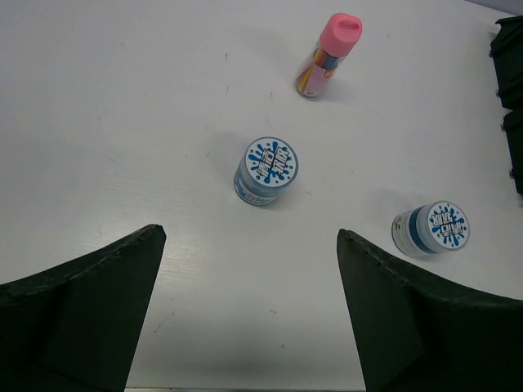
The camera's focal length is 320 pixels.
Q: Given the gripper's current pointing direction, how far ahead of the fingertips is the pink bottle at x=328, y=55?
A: About 305 millimetres, forward only.
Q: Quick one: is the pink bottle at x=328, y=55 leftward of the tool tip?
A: No
